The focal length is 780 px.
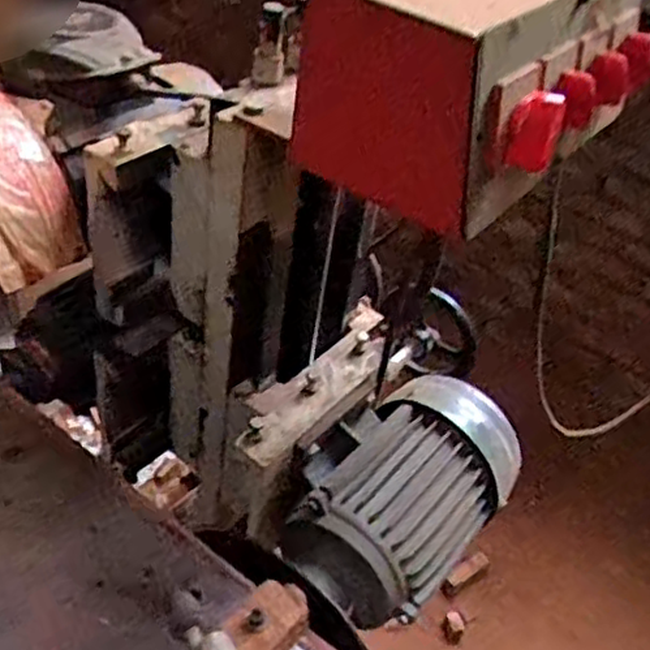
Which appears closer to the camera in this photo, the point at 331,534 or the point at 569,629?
the point at 331,534

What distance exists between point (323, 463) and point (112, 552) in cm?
23.1

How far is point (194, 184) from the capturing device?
67.7 centimetres

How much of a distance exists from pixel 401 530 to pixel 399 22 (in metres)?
0.458

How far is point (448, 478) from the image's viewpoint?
0.811 m

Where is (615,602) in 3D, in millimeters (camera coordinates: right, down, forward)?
(559, 534, 1510)

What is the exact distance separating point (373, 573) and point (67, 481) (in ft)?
0.929

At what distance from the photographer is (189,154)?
0.665m

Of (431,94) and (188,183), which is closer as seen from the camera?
(431,94)

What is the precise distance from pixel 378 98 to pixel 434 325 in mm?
545

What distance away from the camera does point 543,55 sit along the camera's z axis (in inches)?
20.39

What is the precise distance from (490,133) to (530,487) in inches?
45.82

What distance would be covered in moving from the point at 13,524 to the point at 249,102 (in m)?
0.390

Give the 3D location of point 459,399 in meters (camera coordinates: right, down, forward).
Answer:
(0.146, 0.080, 0.845)

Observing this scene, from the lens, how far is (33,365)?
901 millimetres

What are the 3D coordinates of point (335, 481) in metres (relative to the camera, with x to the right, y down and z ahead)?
(0.010, 0.154, 0.774)

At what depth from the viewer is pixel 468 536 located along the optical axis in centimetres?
81.5

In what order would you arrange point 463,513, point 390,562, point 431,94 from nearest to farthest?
point 431,94 → point 390,562 → point 463,513

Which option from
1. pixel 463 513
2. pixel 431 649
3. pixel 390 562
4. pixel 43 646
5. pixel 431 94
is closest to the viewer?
pixel 431 94

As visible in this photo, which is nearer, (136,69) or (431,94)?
(431,94)

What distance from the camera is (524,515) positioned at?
155.5 cm

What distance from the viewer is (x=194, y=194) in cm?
68.5

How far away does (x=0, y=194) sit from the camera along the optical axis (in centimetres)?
60.2
